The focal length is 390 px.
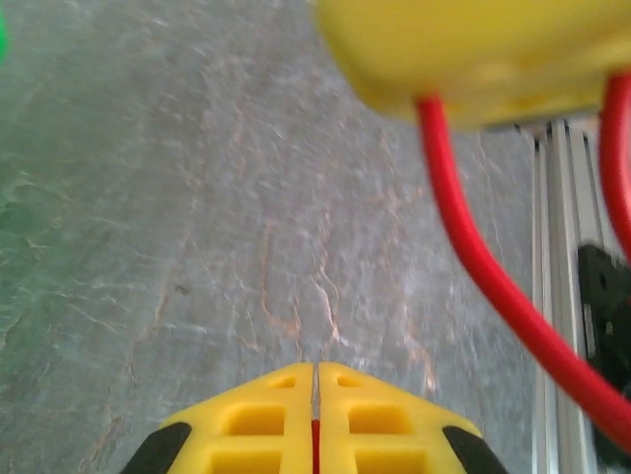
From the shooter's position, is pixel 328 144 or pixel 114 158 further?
pixel 328 144

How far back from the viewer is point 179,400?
17.9 centimetres

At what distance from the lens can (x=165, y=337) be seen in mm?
191

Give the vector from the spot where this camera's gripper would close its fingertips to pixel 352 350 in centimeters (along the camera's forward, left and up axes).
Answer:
(13.1, -2.3, -3.0)

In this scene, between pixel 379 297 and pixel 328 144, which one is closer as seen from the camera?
pixel 379 297

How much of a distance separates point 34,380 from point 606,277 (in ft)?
1.387

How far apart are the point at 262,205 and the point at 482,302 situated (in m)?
0.173

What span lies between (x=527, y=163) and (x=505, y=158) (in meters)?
0.032

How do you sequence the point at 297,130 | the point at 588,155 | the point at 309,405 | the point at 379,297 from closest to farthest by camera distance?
1. the point at 309,405
2. the point at 379,297
3. the point at 297,130
4. the point at 588,155

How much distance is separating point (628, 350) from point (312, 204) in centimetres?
25.5

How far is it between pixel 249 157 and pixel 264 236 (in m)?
0.064

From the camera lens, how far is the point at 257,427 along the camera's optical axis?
7.4cm

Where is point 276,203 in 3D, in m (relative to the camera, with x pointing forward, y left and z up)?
(0.259, 0.023, 0.023)

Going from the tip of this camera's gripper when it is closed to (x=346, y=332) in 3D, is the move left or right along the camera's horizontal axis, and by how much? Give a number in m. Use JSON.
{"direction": "right", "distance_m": 0.020}

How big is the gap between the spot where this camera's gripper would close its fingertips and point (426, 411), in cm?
3.2

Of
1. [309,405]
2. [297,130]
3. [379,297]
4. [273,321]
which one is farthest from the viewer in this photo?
[297,130]

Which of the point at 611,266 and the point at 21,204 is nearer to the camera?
the point at 21,204

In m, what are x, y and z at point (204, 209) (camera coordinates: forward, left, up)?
(0.237, 0.065, 0.017)

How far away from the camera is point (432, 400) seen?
0.226m

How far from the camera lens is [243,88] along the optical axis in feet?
1.005

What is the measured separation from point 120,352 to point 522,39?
19.6cm

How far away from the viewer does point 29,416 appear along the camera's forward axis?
0.513 ft

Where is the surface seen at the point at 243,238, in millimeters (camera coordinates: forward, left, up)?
(236, 41, 0)

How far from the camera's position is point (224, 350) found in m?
0.198

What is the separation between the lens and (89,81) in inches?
10.02

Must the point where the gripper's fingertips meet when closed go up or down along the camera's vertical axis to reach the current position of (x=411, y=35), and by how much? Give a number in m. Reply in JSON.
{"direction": "up", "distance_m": 0.053}

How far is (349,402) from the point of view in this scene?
0.235ft
